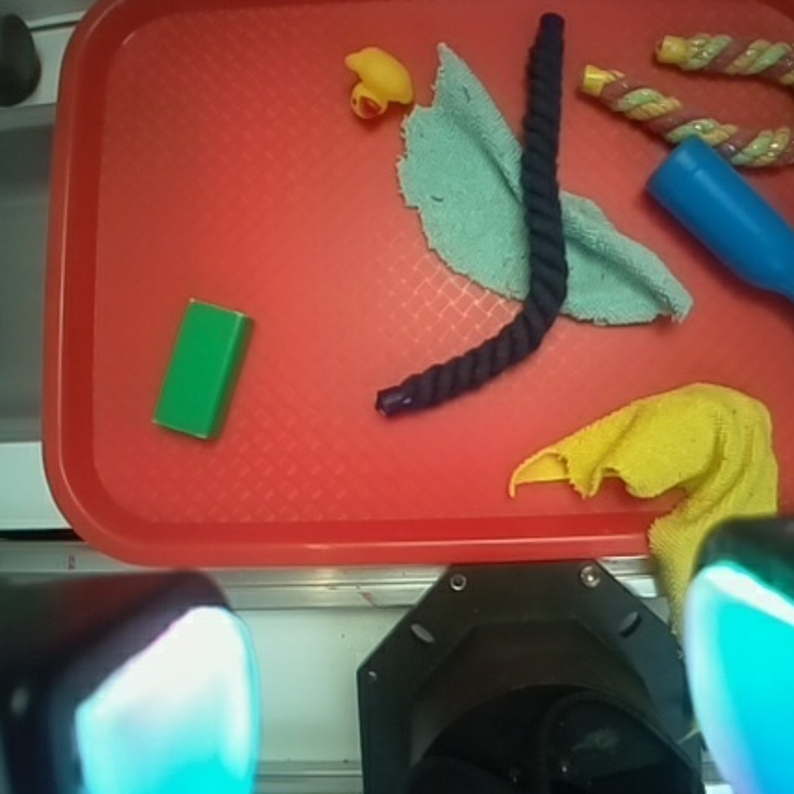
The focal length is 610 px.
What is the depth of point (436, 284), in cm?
32.0
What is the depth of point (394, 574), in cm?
30.8
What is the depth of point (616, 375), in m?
0.316
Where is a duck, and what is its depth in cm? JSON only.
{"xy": [379, 80], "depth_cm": 31.2}
